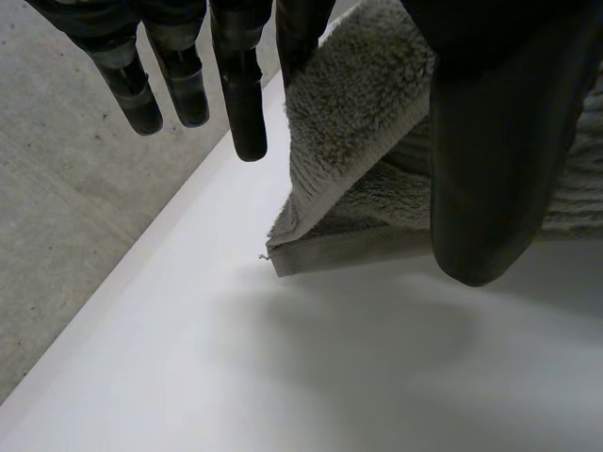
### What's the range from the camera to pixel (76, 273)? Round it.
About 55 cm.

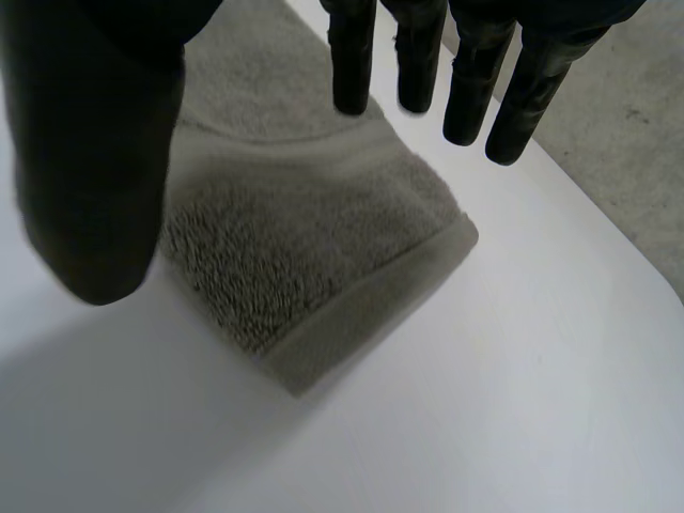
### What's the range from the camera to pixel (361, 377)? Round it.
About 17 cm.

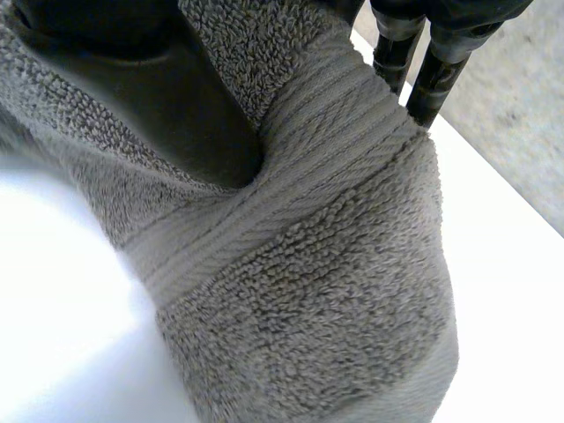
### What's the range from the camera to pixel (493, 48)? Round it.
About 57 cm.

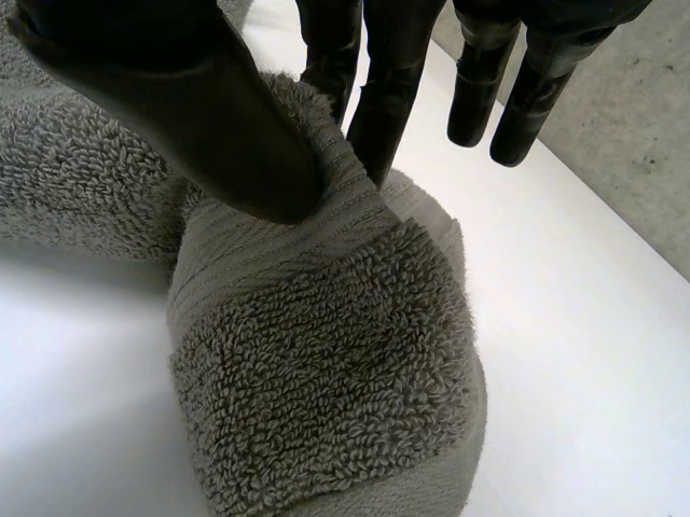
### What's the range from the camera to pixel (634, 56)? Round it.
About 56 cm.

